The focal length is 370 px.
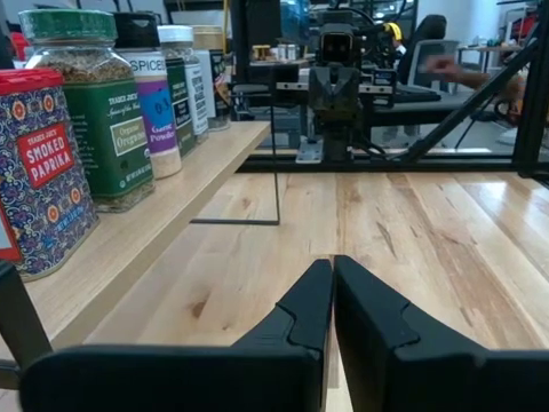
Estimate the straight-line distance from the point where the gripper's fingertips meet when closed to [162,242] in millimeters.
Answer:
102

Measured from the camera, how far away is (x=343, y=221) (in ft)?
1.58

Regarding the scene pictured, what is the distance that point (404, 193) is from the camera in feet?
1.80

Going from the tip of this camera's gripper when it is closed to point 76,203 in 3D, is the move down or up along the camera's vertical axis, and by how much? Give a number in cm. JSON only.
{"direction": "up", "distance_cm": 2.1}

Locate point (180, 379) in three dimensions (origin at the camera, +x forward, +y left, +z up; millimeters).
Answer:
(35, 9, -16)

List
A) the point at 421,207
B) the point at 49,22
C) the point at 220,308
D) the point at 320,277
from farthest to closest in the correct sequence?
the point at 421,207, the point at 220,308, the point at 49,22, the point at 320,277

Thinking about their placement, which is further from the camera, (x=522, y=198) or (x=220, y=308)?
(x=522, y=198)

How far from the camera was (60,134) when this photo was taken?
0.532ft

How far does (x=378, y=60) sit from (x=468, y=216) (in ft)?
0.84

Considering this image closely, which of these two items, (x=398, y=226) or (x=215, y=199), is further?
(x=215, y=199)

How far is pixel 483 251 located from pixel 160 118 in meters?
0.36

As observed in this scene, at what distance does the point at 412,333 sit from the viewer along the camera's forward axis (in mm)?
60

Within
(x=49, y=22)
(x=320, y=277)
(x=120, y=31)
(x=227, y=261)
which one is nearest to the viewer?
(x=320, y=277)

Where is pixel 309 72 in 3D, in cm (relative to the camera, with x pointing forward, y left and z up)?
(51.5, -4.9, 18.5)

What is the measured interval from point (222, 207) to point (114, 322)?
0.782 ft

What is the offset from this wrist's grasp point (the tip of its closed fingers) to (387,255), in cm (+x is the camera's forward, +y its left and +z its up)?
(29.7, -10.8, -3.6)

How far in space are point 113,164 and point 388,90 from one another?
45.6 cm

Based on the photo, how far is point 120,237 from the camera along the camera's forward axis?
0.17 m

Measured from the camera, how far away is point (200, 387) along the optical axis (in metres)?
0.04

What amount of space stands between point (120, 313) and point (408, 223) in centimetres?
34.5

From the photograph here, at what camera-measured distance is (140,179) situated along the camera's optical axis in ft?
0.69

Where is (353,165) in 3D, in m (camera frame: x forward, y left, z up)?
(0.672, -0.147, 0.074)

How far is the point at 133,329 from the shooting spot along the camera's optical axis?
1.081 feet

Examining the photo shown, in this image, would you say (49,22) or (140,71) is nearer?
(49,22)

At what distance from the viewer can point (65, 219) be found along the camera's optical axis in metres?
0.16

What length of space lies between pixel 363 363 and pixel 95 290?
0.349ft

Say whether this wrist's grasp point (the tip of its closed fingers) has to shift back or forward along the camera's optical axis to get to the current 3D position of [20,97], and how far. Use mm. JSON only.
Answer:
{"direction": "forward", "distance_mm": 33}
